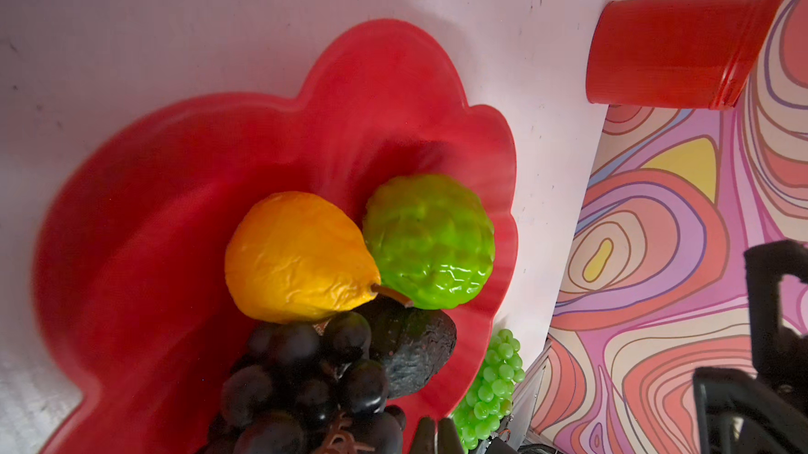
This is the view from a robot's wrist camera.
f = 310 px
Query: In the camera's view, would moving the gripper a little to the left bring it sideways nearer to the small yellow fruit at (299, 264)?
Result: Yes
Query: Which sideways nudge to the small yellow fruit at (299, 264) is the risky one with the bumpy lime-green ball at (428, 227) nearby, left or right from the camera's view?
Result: Right
